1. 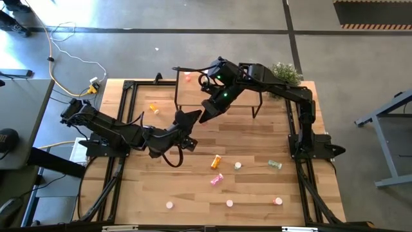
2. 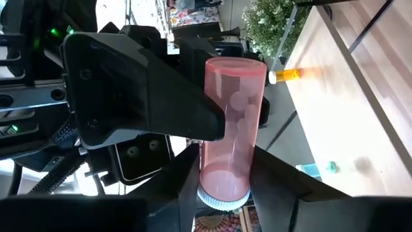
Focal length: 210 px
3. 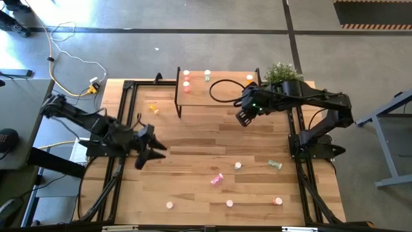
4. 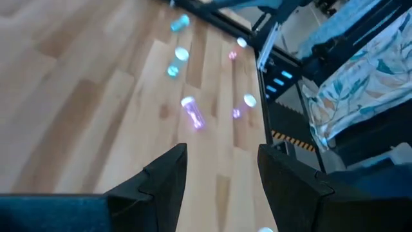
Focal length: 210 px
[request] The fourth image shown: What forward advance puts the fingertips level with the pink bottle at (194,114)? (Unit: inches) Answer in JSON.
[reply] {"answer_in": 12.2}
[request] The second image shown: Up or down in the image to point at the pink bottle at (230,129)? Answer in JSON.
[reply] {"answer": "up"}
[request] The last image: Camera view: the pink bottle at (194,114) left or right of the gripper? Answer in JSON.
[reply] {"answer": "left"}
